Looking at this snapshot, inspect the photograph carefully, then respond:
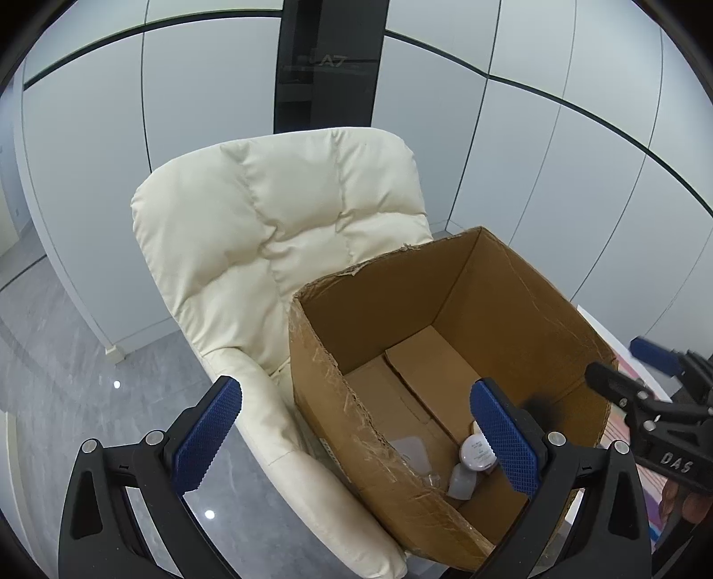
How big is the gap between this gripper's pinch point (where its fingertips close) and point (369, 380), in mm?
287

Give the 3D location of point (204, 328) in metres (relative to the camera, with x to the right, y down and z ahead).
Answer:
(-0.183, 0.032, 0.296)

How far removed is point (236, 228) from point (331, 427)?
269 mm

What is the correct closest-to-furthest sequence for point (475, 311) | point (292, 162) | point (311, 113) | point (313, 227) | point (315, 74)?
point (292, 162)
point (475, 311)
point (313, 227)
point (315, 74)
point (311, 113)

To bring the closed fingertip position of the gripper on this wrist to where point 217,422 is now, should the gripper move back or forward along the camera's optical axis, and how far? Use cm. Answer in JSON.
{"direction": "back", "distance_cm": 4.9}

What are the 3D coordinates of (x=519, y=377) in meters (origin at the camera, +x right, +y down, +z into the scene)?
(0.264, 0.122, 0.370)

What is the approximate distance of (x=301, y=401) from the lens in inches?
11.96

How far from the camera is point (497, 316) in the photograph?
378 mm

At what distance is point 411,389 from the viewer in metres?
0.40

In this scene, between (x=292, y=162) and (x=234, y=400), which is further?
(x=292, y=162)

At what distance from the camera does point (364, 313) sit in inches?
12.10

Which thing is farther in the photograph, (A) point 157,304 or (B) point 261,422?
(A) point 157,304

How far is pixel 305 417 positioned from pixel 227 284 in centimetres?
19.7

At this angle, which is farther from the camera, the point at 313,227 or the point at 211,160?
the point at 313,227

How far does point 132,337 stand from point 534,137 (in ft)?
6.45

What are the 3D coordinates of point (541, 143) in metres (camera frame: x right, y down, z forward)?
(0.906, -0.768, 0.929)

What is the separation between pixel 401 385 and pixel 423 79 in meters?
1.12

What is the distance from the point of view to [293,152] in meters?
0.37

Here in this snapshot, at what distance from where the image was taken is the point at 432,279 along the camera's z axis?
1.183 ft

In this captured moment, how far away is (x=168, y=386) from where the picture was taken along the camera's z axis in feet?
2.44

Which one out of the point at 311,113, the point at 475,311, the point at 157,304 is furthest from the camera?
the point at 157,304

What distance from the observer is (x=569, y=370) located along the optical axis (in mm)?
289

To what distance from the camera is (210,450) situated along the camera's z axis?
0.07 metres

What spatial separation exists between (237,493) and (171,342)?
60.5cm

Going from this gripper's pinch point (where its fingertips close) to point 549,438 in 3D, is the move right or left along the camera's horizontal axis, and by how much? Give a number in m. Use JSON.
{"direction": "right", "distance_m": 0.060}

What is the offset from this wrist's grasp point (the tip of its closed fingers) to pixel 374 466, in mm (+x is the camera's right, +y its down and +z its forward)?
(14, 79, 32)

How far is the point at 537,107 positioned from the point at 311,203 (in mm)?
1302
